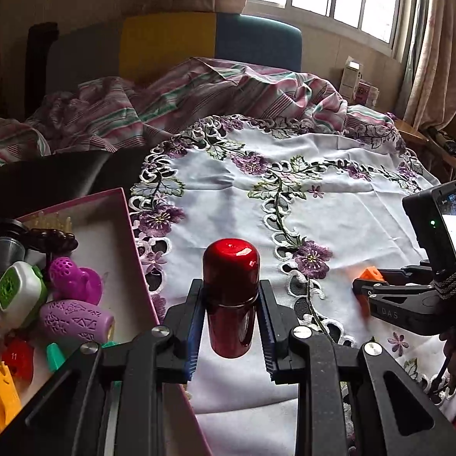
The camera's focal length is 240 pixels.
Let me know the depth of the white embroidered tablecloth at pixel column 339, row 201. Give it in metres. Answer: 0.357 m
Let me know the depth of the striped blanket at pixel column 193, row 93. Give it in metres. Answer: 0.591 m
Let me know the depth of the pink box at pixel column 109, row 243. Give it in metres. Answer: 0.238 m
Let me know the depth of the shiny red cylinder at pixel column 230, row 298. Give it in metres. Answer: 0.099 m
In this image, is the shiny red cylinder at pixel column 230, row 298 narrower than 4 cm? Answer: yes
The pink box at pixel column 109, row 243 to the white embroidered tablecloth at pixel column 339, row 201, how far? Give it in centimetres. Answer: 33.9 cm
